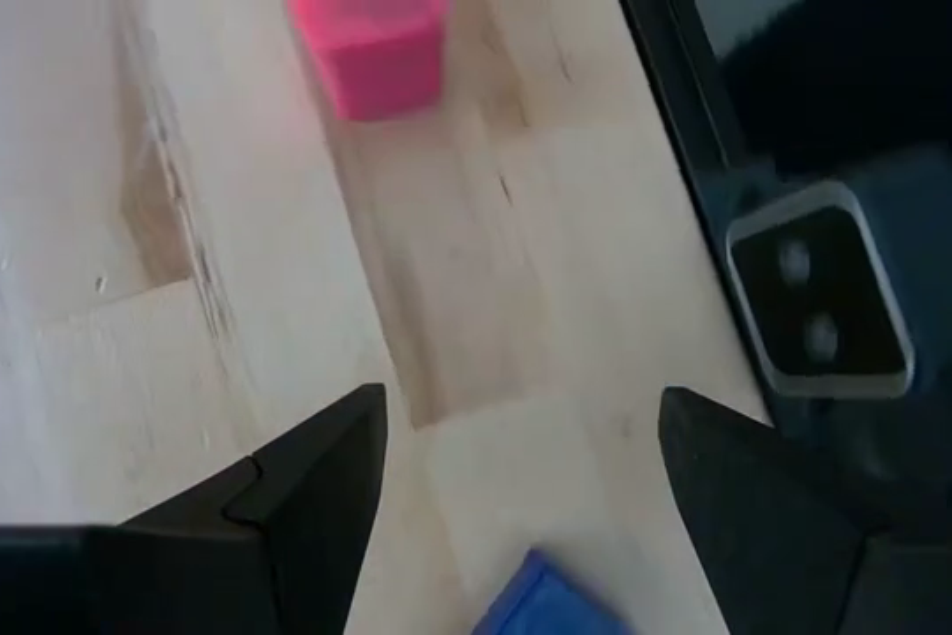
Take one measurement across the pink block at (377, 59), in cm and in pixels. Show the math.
Actual size ≈ 3.0 cm
Endpoints: (314, 59), (441, 59)
Apparent size = 441 - 314 = 127 px
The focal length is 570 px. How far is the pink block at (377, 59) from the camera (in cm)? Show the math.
Depth = focal length × actual size / apparent size = 570 × 3.0 / 127 = 13.5 cm
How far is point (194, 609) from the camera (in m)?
0.047
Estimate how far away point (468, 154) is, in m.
0.162
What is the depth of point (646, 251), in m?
0.162
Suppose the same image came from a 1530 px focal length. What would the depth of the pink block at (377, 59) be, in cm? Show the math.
Depth = focal length × actual size / apparent size = 1530 × 3.0 / 127 = 36.1 cm
